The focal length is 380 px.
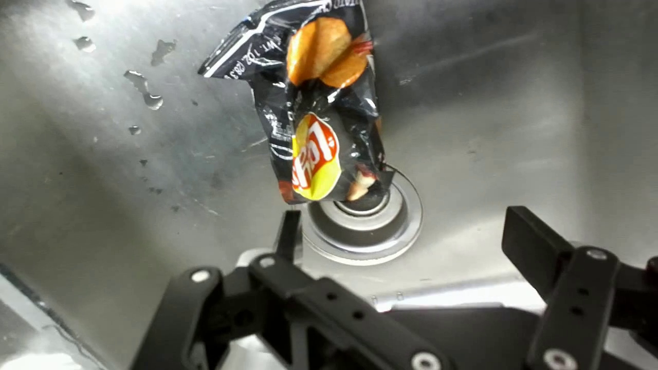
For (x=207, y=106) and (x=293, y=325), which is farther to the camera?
(x=207, y=106)

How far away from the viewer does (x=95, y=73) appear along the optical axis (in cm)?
28.1

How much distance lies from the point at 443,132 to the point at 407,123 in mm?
27

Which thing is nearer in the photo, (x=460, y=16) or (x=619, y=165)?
(x=460, y=16)

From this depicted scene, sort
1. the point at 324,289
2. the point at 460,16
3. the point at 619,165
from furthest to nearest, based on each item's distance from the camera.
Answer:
the point at 619,165 → the point at 460,16 → the point at 324,289

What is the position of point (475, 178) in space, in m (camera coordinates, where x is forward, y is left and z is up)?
(0.294, -0.112, 0.002)

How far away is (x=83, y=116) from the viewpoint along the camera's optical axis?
295 millimetres

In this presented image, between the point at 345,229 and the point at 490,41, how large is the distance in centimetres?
20.4

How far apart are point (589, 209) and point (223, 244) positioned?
31.7 centimetres

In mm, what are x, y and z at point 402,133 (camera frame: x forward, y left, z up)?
(284, -53, 36)

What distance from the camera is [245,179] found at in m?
0.326

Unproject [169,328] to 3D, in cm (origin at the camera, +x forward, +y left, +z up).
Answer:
(8.6, 3.7, -3.4)

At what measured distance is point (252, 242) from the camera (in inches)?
14.41

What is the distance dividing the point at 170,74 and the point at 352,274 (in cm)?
24.0

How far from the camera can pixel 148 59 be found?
273 millimetres

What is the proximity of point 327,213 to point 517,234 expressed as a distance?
0.739ft

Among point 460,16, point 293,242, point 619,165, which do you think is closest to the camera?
point 293,242

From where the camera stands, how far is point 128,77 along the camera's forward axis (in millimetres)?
282

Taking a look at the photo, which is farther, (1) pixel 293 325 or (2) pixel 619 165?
(2) pixel 619 165

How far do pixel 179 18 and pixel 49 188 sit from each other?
0.497ft

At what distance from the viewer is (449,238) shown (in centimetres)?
33.0

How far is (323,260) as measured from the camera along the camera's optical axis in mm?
371

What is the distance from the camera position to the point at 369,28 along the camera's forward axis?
245mm
